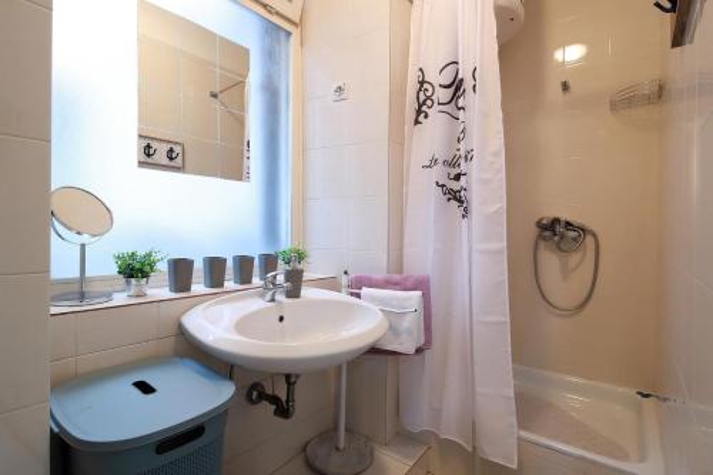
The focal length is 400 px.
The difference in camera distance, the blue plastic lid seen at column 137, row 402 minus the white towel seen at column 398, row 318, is -0.46 m.
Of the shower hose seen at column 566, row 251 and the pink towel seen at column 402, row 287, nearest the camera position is the pink towel.
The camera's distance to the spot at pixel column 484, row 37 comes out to 1.32 m.
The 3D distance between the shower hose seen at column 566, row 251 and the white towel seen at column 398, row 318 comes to 1.00 m.
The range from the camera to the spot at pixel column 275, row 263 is 1.40 m.
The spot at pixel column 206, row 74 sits 1.35 m from the camera.
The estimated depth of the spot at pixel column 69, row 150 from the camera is 1.08 m.
